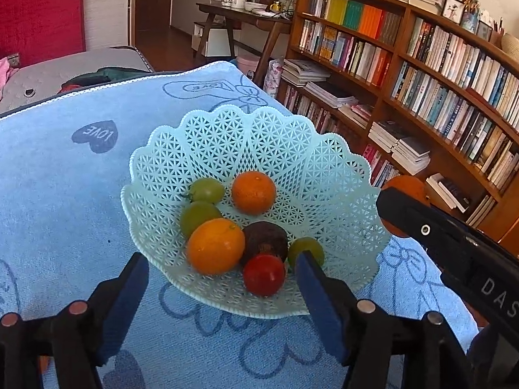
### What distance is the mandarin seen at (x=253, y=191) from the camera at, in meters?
0.22 meters

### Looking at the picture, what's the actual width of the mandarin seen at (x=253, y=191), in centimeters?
4 centimeters

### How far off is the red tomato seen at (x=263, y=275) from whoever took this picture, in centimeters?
16 centimeters

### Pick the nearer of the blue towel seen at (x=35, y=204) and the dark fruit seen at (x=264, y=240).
the dark fruit

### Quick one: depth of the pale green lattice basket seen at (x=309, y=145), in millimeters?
264 millimeters

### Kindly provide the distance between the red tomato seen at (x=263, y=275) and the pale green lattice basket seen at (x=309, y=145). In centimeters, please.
16 centimeters

